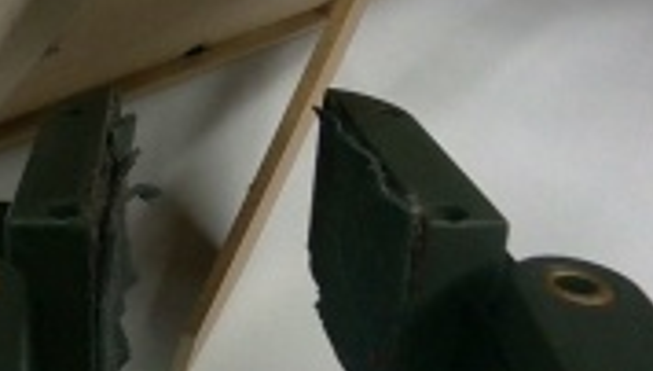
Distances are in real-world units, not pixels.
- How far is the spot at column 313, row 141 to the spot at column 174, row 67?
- Around 37 mm.
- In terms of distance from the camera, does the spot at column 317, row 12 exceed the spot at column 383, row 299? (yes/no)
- Yes.
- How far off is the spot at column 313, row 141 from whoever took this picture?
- Around 192 mm.
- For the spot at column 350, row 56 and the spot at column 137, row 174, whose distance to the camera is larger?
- The spot at column 350, row 56.
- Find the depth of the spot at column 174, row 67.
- Around 185 mm.
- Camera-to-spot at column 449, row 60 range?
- Around 231 mm.
